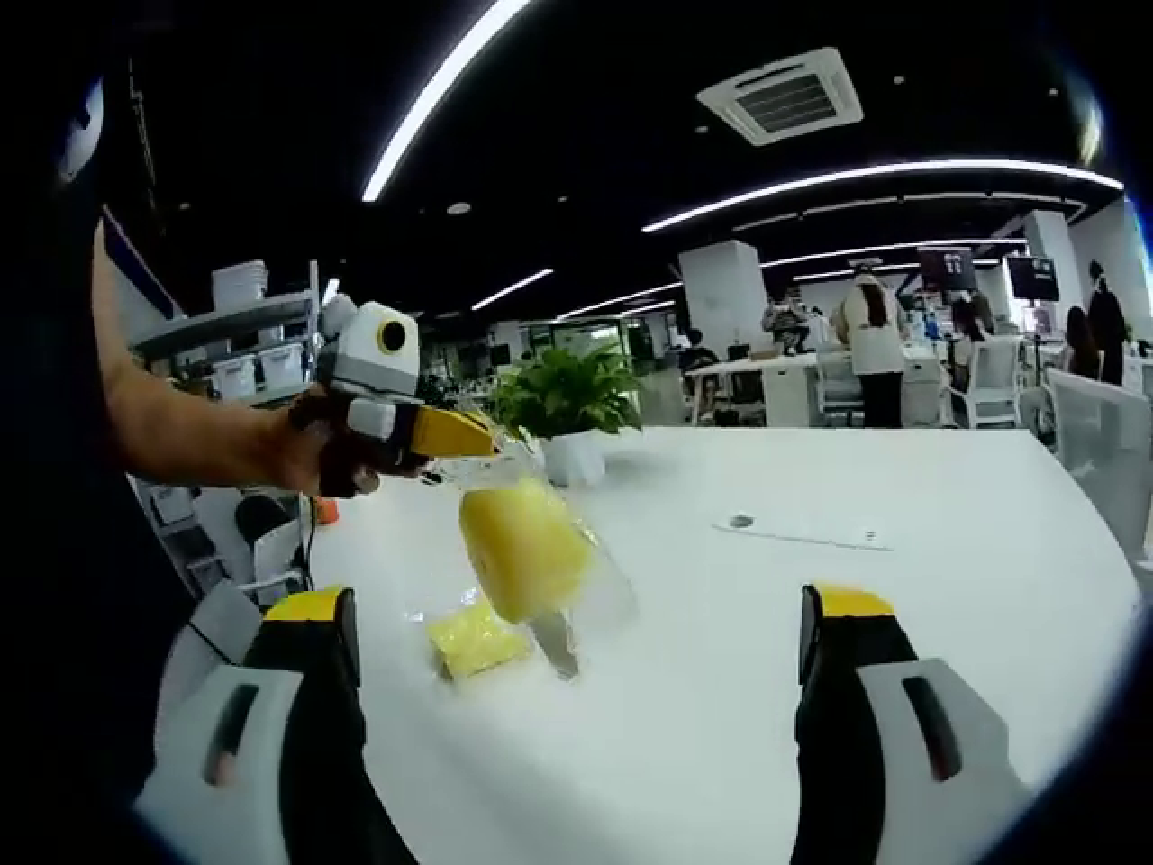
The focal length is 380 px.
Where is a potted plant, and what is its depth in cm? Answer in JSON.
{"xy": [562, 397], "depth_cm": 81.3}
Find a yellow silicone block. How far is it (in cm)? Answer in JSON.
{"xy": [530, 554], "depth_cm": 16.3}
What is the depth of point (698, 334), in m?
5.199
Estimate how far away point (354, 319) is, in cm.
23.5
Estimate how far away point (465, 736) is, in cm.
24.2
